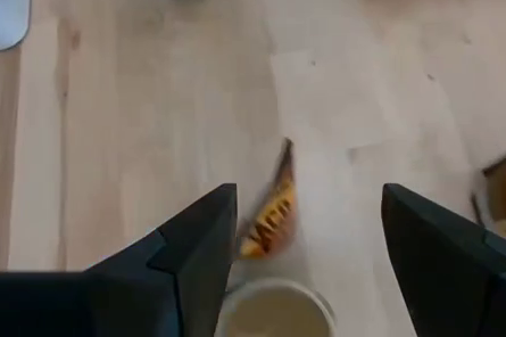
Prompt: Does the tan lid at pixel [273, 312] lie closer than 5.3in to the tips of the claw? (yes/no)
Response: yes

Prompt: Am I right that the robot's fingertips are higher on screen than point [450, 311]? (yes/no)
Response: yes

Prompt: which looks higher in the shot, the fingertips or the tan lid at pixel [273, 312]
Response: the fingertips

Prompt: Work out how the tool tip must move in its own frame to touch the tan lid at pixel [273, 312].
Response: left: 0.5in / down: 3.2in / forward: 1.4in

